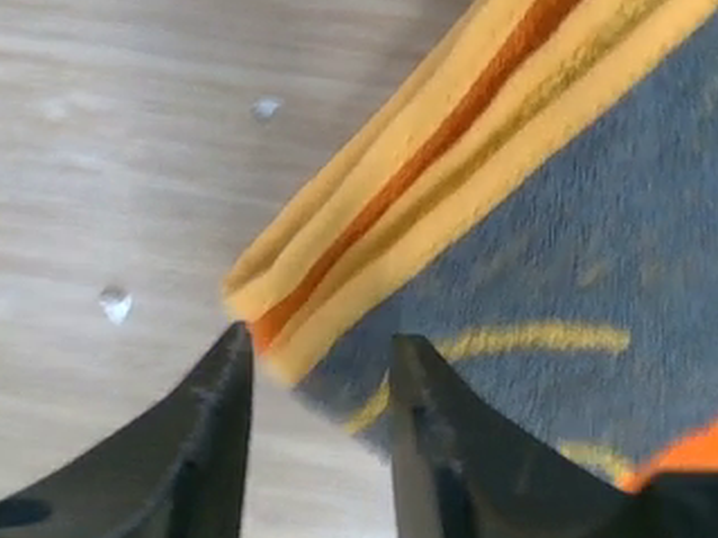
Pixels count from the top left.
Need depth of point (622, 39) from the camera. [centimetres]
14.2 centimeters
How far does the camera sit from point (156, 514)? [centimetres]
7.4 centimeters
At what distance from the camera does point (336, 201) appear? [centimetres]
15.6 centimeters
